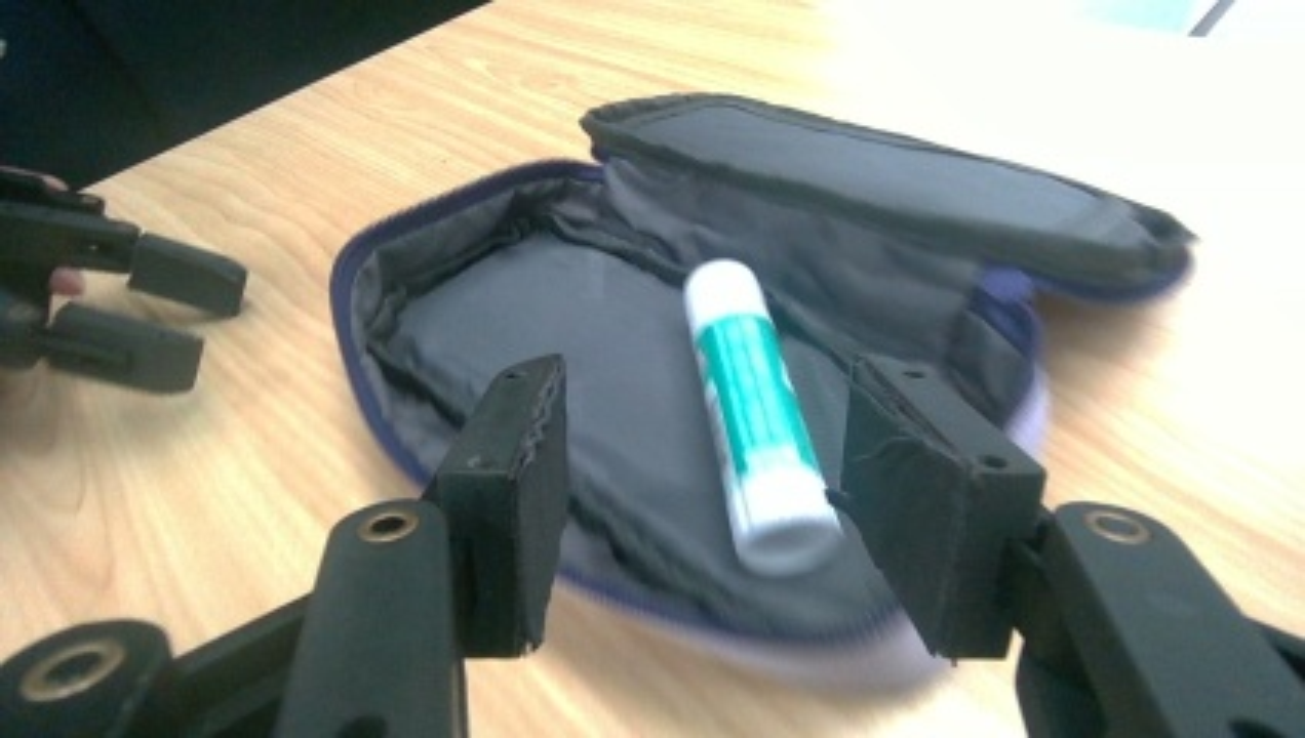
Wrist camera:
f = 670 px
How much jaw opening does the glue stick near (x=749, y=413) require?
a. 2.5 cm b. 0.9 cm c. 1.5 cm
a. 2.5 cm

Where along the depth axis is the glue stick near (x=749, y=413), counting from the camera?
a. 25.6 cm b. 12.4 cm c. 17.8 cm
c. 17.8 cm

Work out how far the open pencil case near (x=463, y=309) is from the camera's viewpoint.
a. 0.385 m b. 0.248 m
b. 0.248 m

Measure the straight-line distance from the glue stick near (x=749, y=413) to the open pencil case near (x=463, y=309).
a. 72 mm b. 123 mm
b. 123 mm

